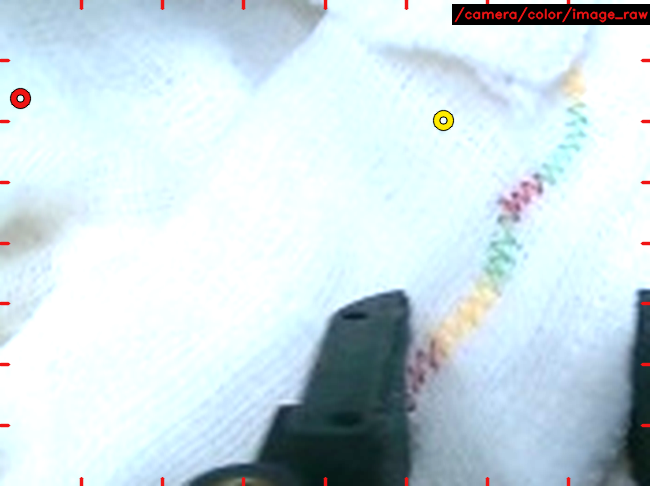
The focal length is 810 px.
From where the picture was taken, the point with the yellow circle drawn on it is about 10.6 centimetres away.
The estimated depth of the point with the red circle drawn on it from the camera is 11.0 centimetres.
